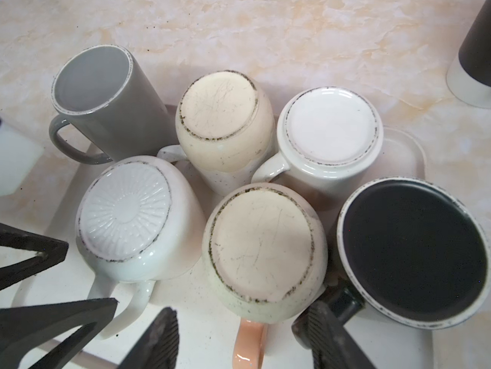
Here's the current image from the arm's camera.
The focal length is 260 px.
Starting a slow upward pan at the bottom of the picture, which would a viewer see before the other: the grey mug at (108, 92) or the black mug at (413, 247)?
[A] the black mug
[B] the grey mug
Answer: [A] the black mug
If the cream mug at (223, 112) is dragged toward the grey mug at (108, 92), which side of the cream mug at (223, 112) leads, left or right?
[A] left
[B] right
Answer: [A] left
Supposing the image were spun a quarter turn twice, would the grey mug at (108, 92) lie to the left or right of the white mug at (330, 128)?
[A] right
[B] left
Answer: [A] right
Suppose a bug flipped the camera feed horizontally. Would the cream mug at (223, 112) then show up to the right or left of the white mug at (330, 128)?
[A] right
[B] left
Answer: [A] right
